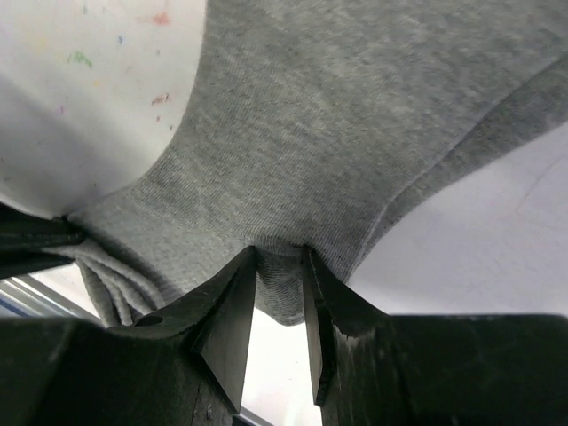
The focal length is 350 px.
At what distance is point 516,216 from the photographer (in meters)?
0.110

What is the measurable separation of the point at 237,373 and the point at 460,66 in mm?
105

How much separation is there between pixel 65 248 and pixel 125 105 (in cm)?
8.6

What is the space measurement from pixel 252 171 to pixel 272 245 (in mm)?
33

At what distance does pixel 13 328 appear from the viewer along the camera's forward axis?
0.033 m

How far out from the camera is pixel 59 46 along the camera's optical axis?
4.75 inches

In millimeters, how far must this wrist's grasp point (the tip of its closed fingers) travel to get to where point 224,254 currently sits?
26

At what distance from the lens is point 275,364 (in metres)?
0.232

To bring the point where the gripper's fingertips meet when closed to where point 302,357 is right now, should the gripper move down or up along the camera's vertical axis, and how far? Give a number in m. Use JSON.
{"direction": "down", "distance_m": 0.072}

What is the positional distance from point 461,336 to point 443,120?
0.079 meters

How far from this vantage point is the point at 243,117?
11.6cm

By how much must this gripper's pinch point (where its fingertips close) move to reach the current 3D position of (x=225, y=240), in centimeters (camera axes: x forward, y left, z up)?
(0.2, 2.3, 0.6)

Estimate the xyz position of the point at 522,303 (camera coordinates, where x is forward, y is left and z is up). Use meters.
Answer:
(0.133, -0.089, -0.035)

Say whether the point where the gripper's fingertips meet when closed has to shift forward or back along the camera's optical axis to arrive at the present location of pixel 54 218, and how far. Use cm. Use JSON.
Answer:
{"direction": "forward", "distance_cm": 3.8}

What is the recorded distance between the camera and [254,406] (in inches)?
11.75

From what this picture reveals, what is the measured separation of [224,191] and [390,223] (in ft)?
0.209

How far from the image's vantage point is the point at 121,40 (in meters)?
0.112

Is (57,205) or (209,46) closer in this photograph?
(209,46)

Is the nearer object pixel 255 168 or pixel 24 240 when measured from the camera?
pixel 255 168

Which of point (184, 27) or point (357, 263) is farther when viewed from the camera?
point (357, 263)

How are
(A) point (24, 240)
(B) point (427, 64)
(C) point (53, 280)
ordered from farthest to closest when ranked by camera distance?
(C) point (53, 280)
(A) point (24, 240)
(B) point (427, 64)

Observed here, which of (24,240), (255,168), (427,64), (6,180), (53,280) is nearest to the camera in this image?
(427,64)

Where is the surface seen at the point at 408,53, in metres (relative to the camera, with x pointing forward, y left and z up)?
(0.089, -0.030, 0.041)

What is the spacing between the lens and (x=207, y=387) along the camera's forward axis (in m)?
0.069

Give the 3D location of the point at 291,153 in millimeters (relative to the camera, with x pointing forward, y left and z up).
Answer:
(118, 0, 19)

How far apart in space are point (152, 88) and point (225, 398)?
10.1 cm

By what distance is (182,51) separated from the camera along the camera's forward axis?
0.356 feet
